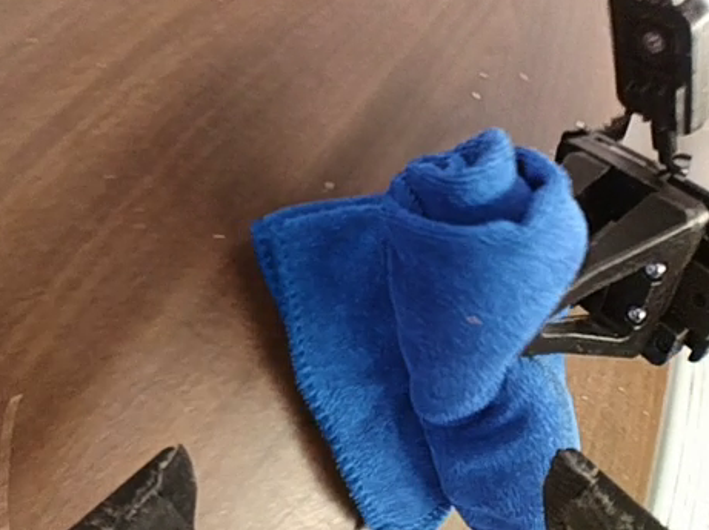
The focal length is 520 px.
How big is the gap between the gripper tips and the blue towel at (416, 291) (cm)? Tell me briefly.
Close to 5.2 cm.
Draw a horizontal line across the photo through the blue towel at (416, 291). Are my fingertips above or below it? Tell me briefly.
In the photo, the fingertips are below the blue towel at (416, 291).
